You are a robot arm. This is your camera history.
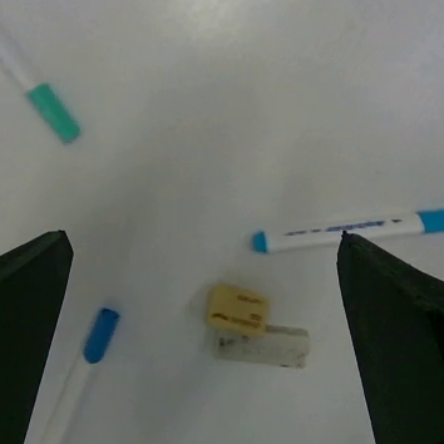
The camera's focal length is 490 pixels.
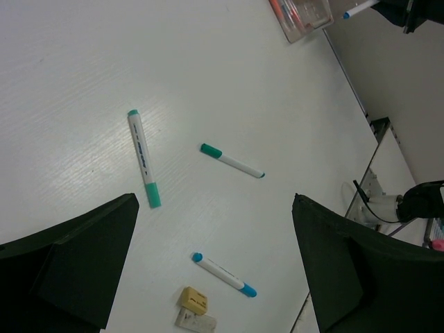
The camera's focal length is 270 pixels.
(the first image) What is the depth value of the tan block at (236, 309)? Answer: That's 268 millimeters.
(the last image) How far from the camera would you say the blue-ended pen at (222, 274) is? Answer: I'd say 378 millimeters.
